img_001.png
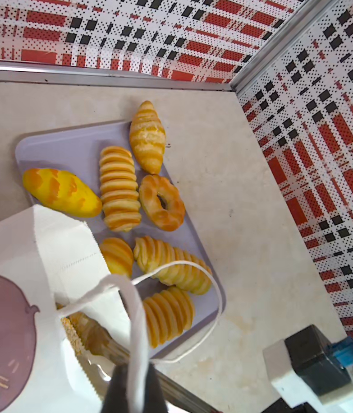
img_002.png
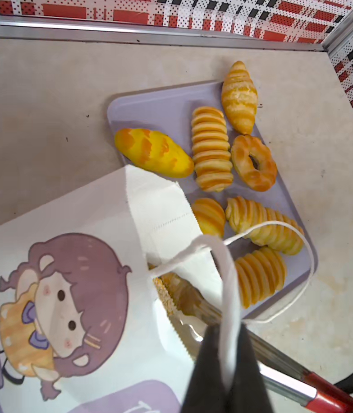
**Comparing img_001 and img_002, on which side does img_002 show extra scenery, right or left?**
left

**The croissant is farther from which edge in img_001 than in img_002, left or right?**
right

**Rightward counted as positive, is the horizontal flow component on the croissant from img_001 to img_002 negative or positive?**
positive

